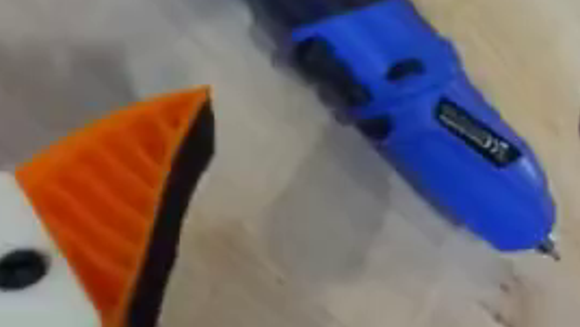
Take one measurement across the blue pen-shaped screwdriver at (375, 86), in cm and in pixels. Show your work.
Actual size ≈ 4.8 cm
Endpoints: (343, 118), (434, 31)
Size in the image = √((434 − 343)² + (118 − 31)²) = 126 px
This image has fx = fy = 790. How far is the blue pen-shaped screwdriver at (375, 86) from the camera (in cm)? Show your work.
Distance from the camera = focal length × actual size / size in the image = 790 × 4.8 / 126 = 30.1 cm
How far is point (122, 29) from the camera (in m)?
0.273
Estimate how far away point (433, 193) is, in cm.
32.1
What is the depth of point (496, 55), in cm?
38.2
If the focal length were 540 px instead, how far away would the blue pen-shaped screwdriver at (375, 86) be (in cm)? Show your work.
Distance from the camera = focal length × actual size / size in the image = 540 × 4.8 / 126 = 20.6 cm
